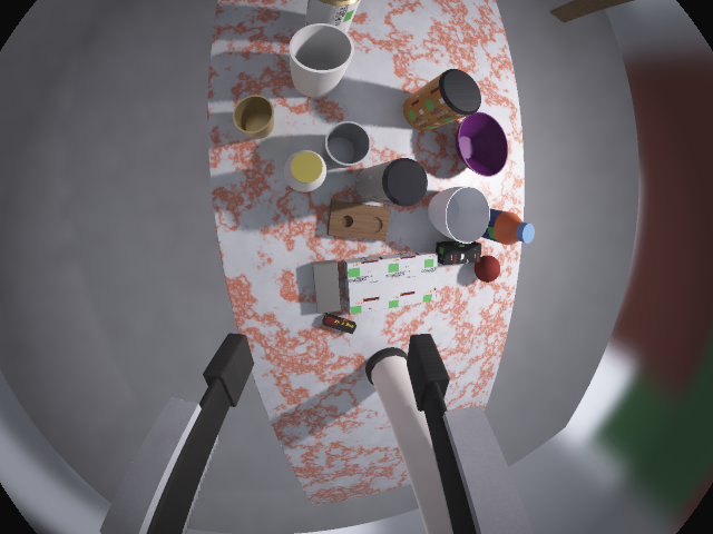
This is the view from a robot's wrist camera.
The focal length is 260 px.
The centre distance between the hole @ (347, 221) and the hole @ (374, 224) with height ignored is 0.043 m.
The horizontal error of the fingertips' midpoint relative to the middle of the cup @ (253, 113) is 0.194 m.
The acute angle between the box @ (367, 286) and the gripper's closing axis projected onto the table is 2°.
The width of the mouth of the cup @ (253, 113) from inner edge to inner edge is 0.048 m.
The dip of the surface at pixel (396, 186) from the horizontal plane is 0°.
